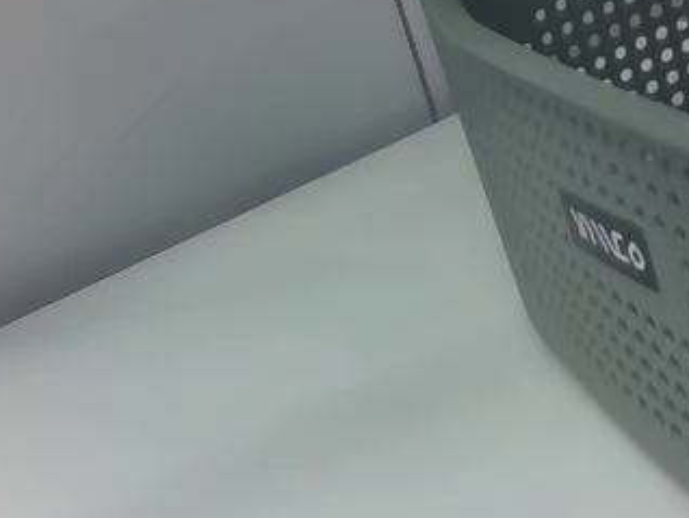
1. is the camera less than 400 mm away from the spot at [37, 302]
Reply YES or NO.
NO
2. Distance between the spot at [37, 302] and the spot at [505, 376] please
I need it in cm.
36.4 cm
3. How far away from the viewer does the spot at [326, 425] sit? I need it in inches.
That's 21.5 in.
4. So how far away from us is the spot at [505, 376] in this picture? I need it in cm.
Close to 53.1 cm.
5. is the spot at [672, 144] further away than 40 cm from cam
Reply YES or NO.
NO
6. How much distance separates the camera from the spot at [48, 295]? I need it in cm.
Roughly 79.4 cm.
